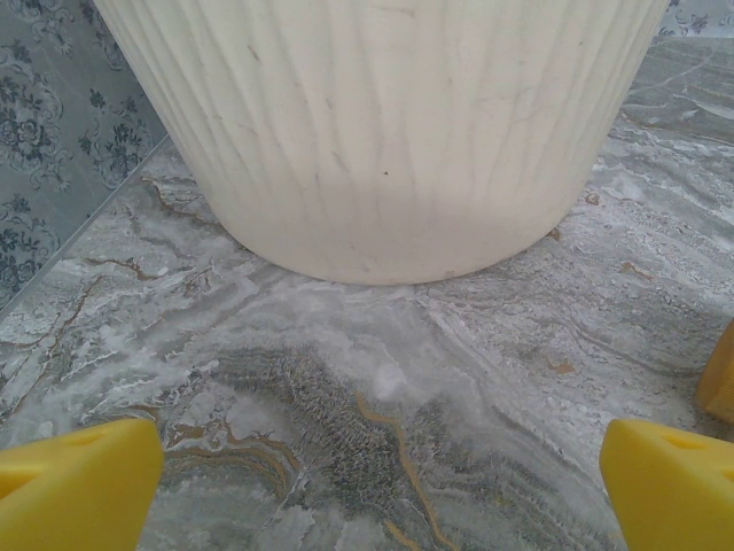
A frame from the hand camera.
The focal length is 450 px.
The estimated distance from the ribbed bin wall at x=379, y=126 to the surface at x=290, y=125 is 27 mm.
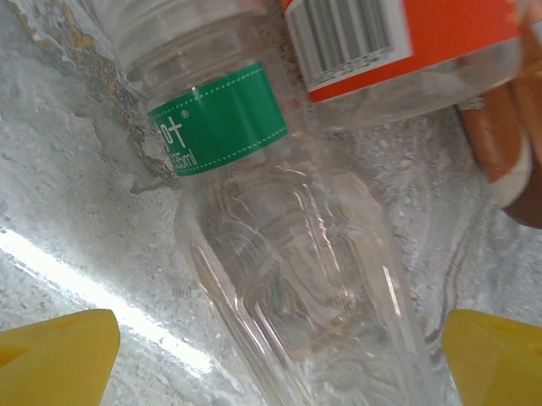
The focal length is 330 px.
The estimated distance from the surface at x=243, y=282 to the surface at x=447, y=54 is 110 mm.
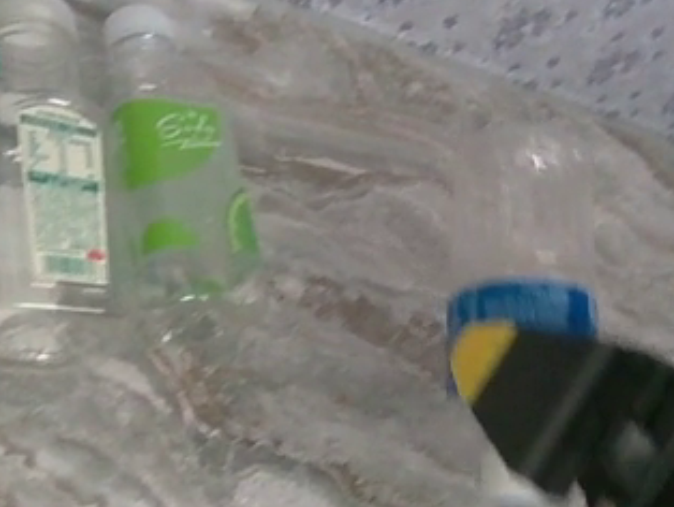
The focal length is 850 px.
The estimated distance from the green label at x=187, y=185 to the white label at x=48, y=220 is 66 mm.
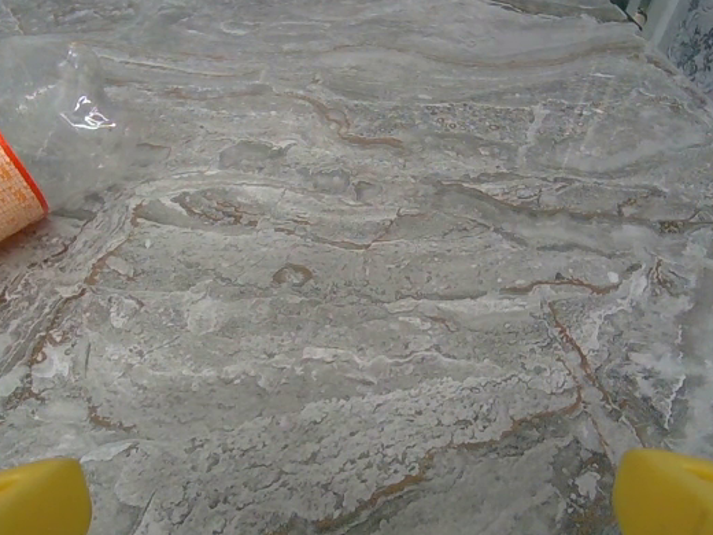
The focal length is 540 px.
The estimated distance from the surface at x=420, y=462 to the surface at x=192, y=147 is 179 mm.
